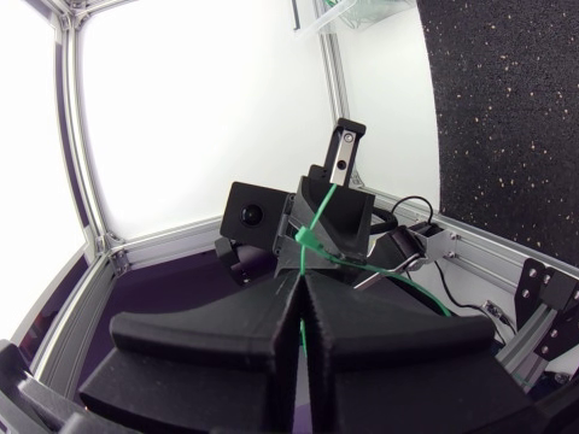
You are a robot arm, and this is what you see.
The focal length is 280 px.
| distance camera to the point at 297,274 | 10 cm |
| lens-to-point at 379,197 distance | 68 cm |
| straight-line distance the point at 297,274 to the point at 147,293 | 246 cm |
| more distant of the point at 147,293 / the point at 480,110 | The point at 147,293 |
